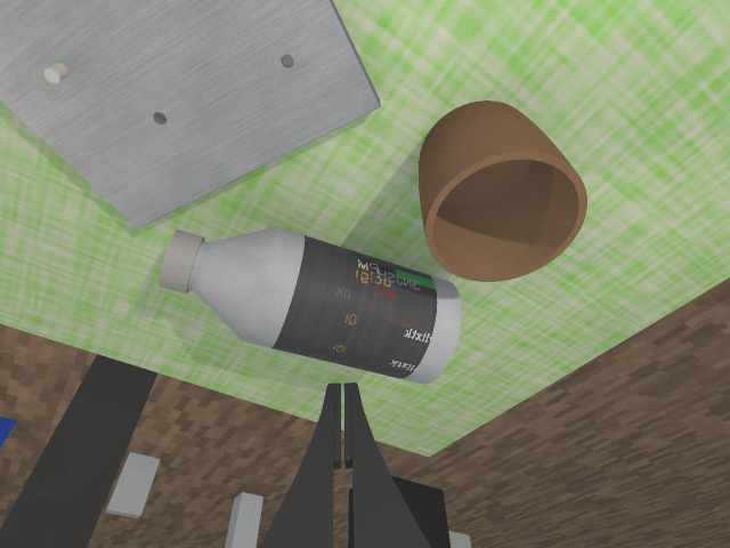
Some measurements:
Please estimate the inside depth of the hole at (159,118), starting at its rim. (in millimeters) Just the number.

8

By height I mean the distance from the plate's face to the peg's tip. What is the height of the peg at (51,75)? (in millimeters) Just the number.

7

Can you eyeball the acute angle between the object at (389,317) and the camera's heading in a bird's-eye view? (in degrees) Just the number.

66

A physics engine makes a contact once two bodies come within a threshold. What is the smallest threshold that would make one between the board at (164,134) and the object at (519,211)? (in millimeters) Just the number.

27

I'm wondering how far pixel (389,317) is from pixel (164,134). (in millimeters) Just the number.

135

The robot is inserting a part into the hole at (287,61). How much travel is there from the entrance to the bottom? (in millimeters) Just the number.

3

